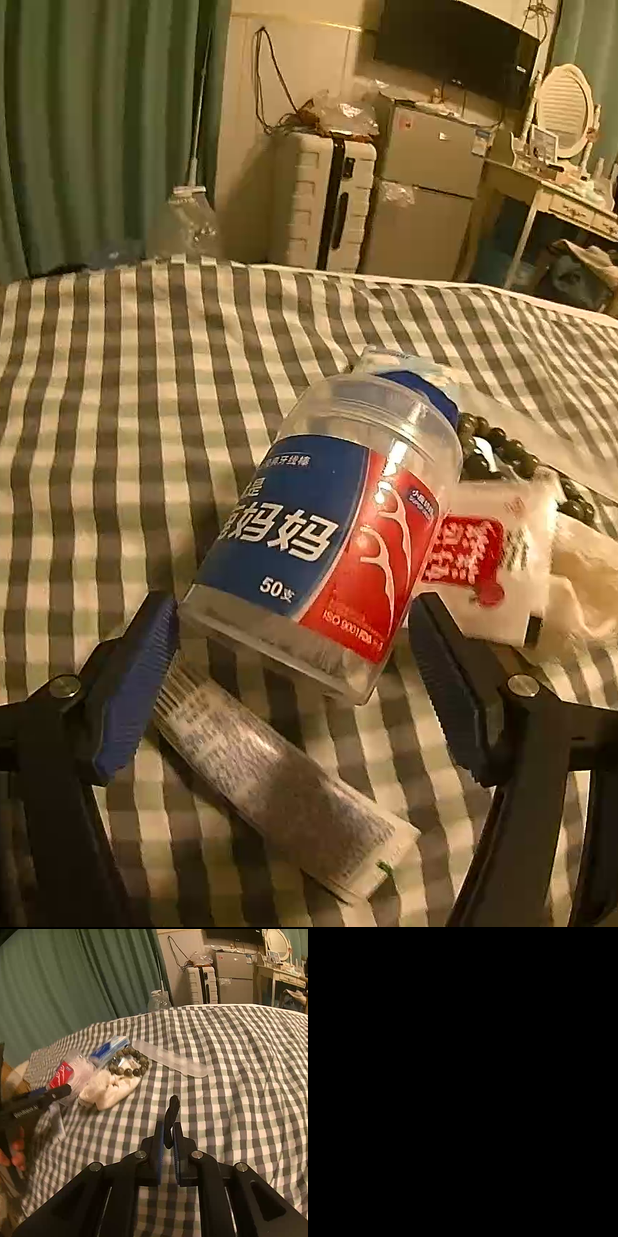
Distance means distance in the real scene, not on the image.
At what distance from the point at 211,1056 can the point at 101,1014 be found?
194.1 centimetres

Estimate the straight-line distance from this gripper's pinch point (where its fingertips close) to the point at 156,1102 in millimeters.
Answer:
57

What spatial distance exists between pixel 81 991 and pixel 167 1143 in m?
1.871

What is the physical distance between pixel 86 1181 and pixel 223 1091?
0.545ft

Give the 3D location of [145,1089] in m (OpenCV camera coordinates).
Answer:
(-0.012, 0.009, 0.197)

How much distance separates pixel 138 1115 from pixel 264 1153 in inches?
5.94

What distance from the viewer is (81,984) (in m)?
1.279

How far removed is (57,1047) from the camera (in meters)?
0.385

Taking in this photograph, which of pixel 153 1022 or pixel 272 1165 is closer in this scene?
pixel 272 1165

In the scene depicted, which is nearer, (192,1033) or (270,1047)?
(270,1047)

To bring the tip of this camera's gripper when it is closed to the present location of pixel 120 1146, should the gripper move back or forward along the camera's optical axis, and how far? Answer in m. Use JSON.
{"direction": "forward", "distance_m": 0.027}

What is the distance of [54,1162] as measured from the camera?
0.161m

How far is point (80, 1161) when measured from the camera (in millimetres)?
154

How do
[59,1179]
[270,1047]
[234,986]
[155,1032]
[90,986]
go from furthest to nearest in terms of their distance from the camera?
[90,986] → [234,986] → [155,1032] → [270,1047] → [59,1179]

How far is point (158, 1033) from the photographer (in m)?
0.271

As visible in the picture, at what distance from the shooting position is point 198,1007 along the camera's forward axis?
0.290 meters

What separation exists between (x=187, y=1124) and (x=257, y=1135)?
0.080 meters

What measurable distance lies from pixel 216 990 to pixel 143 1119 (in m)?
1.491

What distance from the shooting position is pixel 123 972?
1460 mm

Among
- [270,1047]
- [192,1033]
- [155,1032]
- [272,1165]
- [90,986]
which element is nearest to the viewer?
[272,1165]

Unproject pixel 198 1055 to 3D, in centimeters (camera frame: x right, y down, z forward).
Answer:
(6.6, -4.2, 20.8)

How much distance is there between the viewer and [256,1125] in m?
0.124

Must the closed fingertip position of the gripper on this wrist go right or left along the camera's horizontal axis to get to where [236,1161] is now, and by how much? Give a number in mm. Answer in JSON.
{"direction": "right", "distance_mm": 65}

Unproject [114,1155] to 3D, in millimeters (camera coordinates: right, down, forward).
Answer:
(-47, 83, 148)

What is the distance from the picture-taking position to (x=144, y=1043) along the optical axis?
10.53 inches

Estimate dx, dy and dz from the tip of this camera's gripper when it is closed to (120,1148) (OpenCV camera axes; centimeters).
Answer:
(-5.3, 3.4, 2.6)
